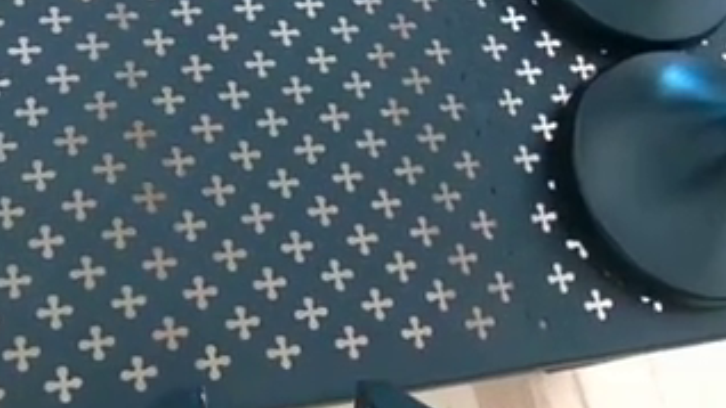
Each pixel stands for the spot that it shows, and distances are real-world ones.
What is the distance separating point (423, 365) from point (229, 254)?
51 mm

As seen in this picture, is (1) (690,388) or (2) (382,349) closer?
(2) (382,349)

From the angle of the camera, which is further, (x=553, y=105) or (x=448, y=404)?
(x=448, y=404)

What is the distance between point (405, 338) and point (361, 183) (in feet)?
0.13

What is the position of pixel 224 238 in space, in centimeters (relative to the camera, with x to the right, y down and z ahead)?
(-3.2, 0.8, 16.7)

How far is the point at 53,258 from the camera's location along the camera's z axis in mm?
152

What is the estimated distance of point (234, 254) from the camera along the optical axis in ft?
0.55

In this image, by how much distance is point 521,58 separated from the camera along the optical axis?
0.696ft

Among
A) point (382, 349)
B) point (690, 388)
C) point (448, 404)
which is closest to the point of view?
point (382, 349)

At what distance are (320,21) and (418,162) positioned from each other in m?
0.04

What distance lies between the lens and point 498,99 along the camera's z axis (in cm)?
20.5

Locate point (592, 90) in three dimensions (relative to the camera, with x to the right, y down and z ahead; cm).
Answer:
(5.6, -2.8, 20.5)

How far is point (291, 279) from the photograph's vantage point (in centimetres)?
16.9

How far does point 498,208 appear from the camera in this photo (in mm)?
193

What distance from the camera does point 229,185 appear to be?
0.563ft

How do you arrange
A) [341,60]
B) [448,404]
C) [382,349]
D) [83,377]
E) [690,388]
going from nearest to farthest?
1. [83,377]
2. [382,349]
3. [341,60]
4. [448,404]
5. [690,388]

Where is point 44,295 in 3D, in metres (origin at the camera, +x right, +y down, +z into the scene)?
(-0.068, 0.019, 0.149)

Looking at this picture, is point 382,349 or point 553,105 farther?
point 553,105

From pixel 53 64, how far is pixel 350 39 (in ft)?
0.24

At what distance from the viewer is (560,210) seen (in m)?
0.20

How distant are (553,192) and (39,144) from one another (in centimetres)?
12.6

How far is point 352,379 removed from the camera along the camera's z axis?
16.5 centimetres

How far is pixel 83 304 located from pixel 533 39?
0.452 feet
